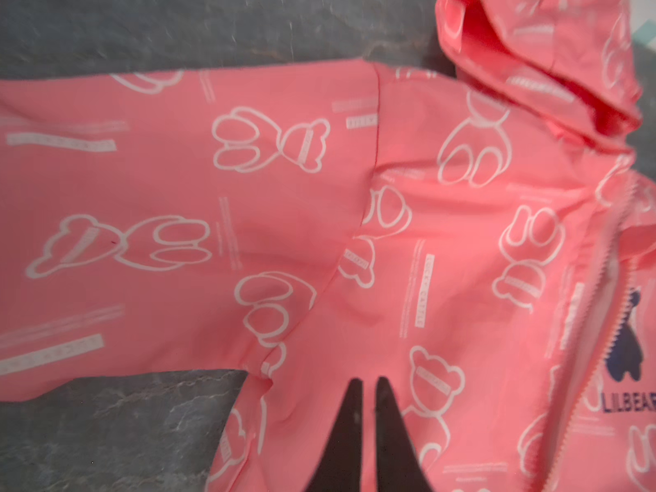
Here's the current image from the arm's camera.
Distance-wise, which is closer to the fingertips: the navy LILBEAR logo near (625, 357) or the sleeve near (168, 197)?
Go with the sleeve.

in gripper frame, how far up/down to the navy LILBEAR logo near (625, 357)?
Go 0.069 m down.

